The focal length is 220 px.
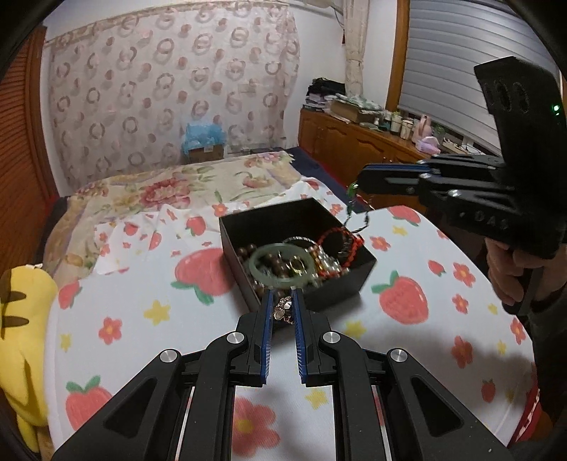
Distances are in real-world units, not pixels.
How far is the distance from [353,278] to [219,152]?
1768 mm

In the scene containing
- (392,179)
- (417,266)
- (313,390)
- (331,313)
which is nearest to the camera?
(392,179)

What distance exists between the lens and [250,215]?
0.26 metres

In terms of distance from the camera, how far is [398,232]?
346 mm

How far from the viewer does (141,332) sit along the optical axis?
179 mm

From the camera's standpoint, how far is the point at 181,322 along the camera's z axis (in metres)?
0.20

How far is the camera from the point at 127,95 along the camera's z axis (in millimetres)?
1110

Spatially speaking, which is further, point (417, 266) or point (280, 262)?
point (417, 266)

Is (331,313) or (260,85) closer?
(331,313)

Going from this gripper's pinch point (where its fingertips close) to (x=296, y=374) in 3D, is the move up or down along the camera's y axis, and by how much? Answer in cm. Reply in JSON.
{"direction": "down", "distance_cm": 8.6}

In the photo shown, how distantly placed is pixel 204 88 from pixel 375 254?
1.92m

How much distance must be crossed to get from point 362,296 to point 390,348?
0.237 ft

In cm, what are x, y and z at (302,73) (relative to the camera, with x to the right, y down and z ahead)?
(18.7, -165.0, 167.6)

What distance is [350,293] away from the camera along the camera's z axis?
23.1 cm

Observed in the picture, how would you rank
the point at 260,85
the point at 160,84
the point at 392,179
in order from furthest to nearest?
the point at 260,85, the point at 160,84, the point at 392,179

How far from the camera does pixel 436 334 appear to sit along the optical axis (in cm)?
20.1

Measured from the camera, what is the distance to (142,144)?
1451 millimetres

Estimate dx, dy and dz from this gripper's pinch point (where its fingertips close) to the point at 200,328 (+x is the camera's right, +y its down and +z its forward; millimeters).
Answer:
(-83, 53, 65)

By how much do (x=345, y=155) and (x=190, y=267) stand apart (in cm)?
168.1

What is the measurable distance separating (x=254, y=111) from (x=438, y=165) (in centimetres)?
201.7

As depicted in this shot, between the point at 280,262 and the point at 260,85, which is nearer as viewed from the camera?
the point at 280,262

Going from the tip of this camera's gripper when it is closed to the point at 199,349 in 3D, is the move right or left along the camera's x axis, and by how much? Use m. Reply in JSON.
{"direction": "left", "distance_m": 0.080}

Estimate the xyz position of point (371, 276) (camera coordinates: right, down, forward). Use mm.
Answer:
(116, 46, 268)

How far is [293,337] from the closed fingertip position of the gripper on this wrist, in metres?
0.09

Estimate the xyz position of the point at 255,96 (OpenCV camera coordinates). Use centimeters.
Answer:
(-25.5, -131.2, 165.4)

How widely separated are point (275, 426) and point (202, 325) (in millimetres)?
122

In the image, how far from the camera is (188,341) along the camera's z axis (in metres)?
0.18
